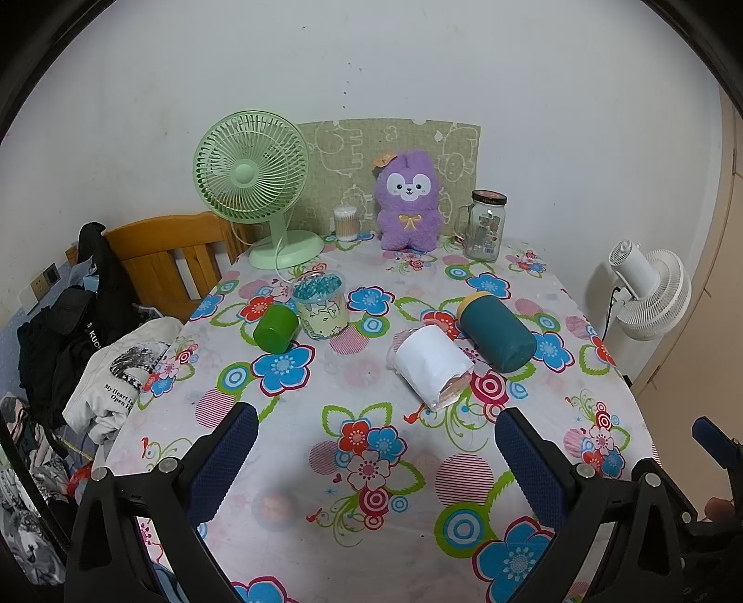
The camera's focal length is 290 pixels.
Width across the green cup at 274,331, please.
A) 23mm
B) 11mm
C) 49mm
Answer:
C)
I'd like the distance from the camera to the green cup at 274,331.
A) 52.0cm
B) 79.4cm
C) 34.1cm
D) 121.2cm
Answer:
C)
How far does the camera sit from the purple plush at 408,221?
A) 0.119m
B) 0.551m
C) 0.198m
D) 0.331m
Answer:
B)
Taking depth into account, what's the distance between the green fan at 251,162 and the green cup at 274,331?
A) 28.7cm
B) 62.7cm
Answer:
A)
